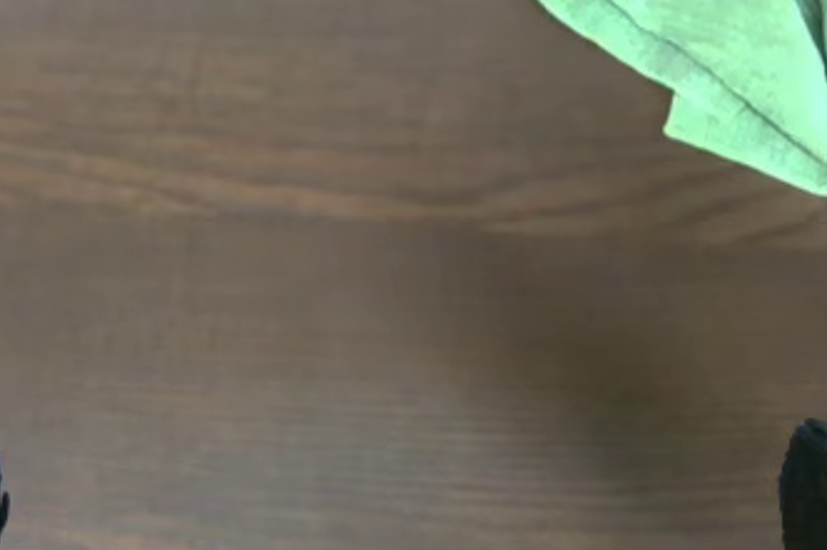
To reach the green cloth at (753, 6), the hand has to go right.
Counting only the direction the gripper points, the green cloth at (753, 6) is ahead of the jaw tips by 38.9 cm.
